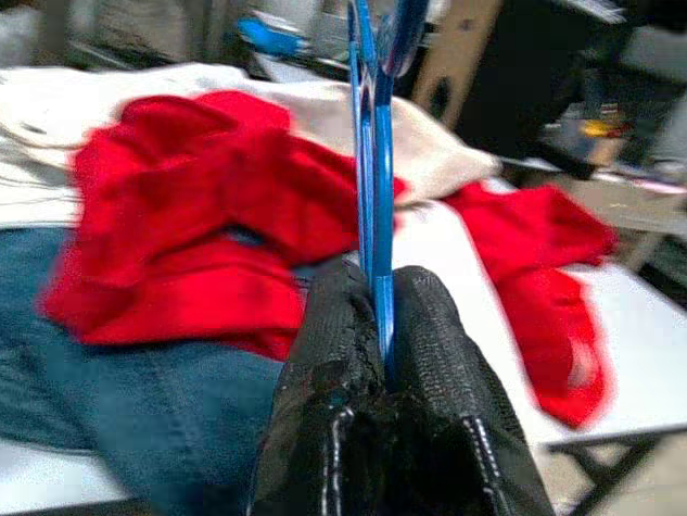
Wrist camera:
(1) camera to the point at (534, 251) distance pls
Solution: 0.396 metres
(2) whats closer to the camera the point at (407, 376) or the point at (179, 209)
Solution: the point at (407, 376)
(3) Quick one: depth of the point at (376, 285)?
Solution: 0.081 metres
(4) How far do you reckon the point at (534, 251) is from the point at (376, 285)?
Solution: 0.356 metres
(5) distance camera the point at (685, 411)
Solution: 0.398 metres
